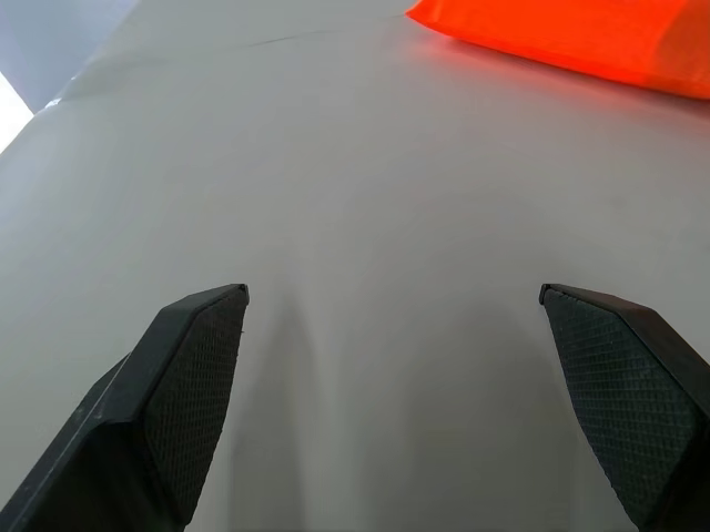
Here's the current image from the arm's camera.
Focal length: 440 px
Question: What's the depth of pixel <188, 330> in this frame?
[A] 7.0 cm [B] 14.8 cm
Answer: [A]

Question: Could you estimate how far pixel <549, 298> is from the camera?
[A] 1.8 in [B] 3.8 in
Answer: [B]

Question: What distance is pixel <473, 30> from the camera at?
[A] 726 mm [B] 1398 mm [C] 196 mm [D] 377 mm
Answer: [C]

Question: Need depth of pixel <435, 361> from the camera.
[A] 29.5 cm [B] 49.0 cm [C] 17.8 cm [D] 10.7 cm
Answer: [D]

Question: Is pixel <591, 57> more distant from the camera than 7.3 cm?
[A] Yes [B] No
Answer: [A]

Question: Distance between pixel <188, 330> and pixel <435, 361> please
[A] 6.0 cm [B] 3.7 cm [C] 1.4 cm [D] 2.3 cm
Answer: [A]

